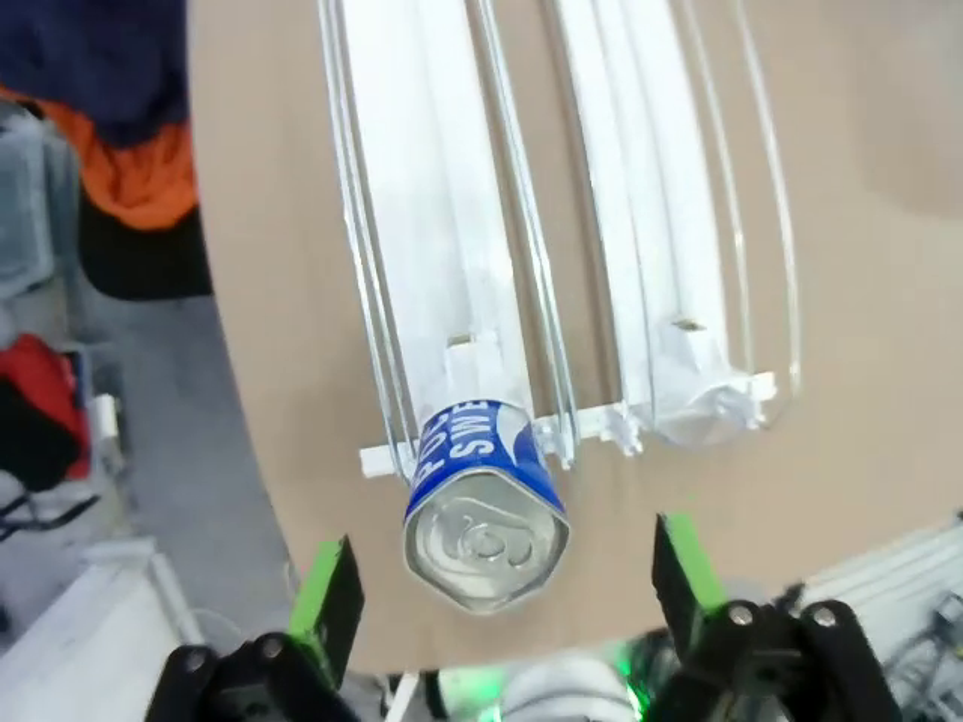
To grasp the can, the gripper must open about 4.8 cm.
